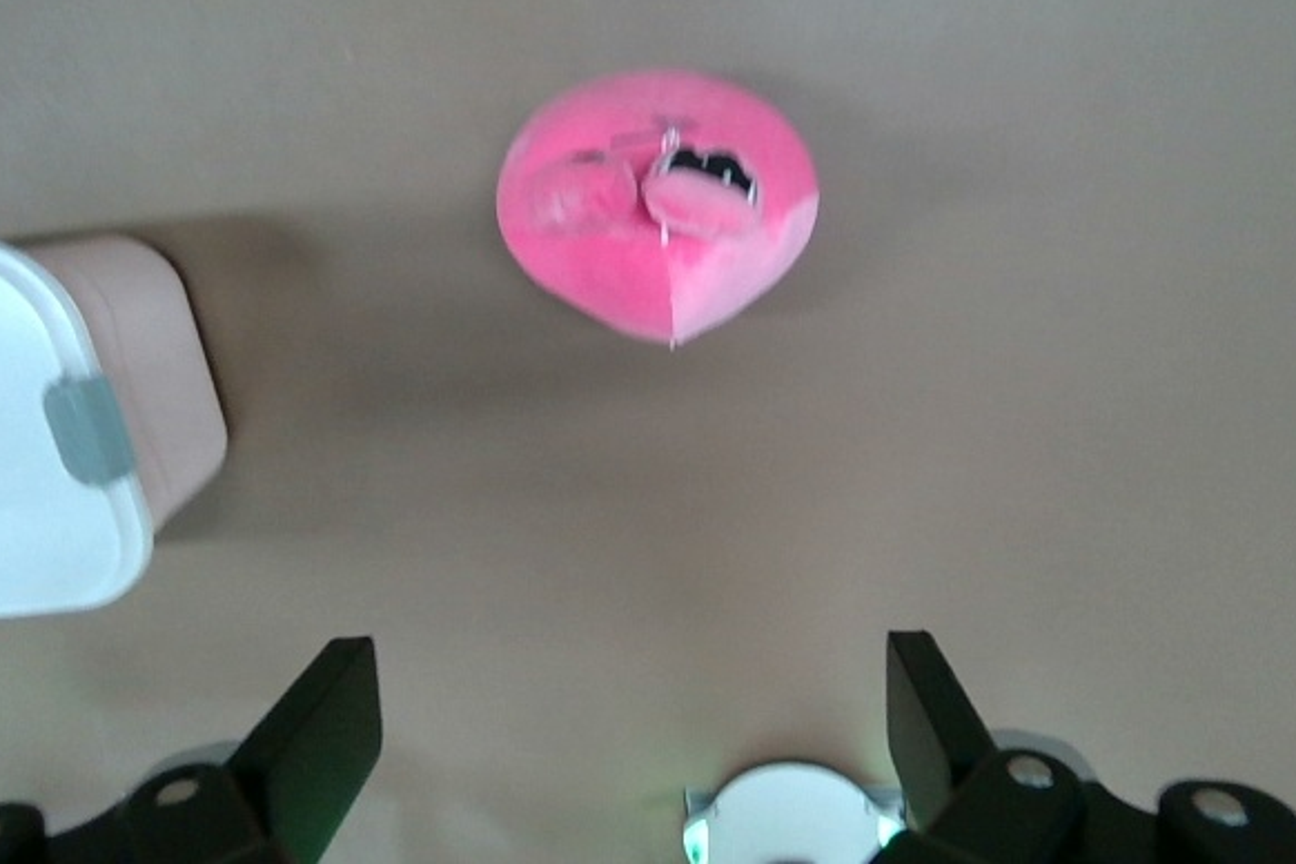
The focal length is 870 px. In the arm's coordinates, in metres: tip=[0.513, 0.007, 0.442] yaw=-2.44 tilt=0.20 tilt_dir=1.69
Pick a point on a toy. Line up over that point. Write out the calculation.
Toy: at (653, 208)
Spot straight below the gripper: (730, 278)
Gap right in the image ≈ -0.034 m
Gap up in the image ≈ 0.045 m
Image right, in the arm's axes = (cos(yaw), sin(yaw)) = (cos(-2.44), sin(-2.44)) = (-0.764, -0.645)
Image up, in the arm's axes = (-sin(yaw), cos(yaw)) = (0.645, -0.764)
Move = gap right × image right + gap up × image up = -0.034 × (-0.764, -0.645) + 0.045 × (0.645, -0.764) = (0.055, -0.012) m
Goal = tip + move = (0.513, 0.007) + (0.055, -0.012) = (0.568, -0.005) m
Distance to move = √(0.055² + (-0.012)²) = 0.056 m
Lined up before the move (within 0.02 m)? 0.056 ≥ 0.02, so no
